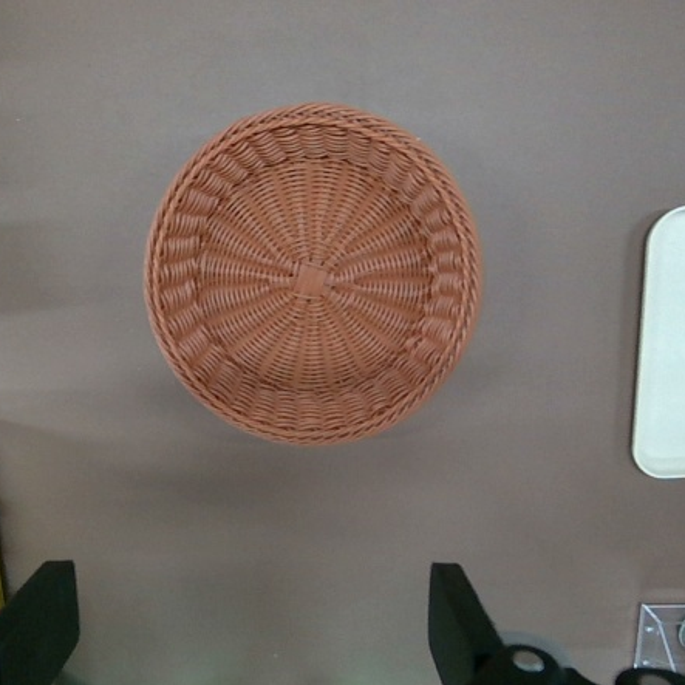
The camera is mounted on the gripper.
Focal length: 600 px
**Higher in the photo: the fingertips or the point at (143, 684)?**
The fingertips

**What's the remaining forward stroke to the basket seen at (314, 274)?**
0.417 metres

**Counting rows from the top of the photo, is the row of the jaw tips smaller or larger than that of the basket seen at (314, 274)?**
Larger

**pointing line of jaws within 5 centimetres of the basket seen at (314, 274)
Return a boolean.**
False

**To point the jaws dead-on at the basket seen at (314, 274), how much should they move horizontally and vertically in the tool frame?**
Right by 0.026 metres / up by 0.083 metres

